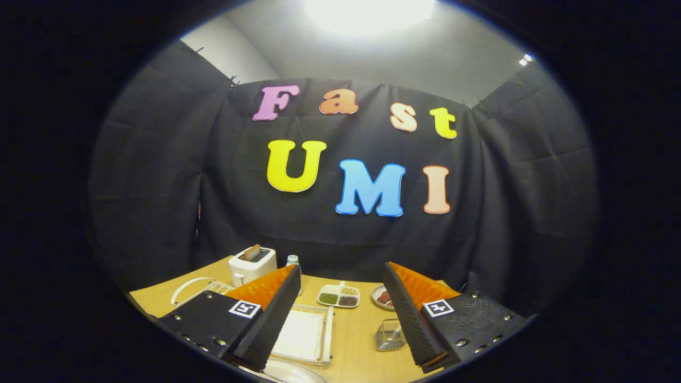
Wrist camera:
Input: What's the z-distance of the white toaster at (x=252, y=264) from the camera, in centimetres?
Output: 44.2cm
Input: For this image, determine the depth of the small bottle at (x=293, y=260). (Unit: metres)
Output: 0.504m
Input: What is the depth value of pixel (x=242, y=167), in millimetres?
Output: 815mm
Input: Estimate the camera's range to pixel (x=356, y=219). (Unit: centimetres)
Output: 83.0cm
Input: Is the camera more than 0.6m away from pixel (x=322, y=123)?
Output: yep
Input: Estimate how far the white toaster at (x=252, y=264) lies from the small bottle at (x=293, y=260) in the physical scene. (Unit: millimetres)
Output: 134mm
